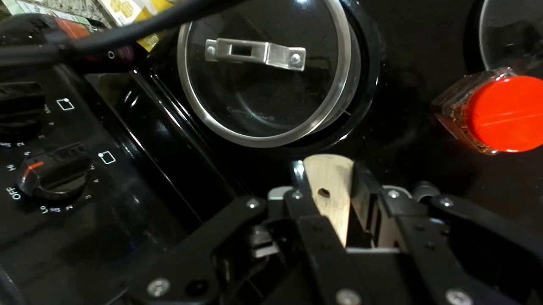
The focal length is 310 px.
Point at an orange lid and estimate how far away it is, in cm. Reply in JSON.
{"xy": [504, 111], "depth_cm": 22.8}
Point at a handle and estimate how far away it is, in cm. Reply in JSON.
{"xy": [230, 50], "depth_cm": 26.8}
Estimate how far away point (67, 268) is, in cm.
24.4
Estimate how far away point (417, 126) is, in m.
0.385
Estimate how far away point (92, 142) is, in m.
0.319
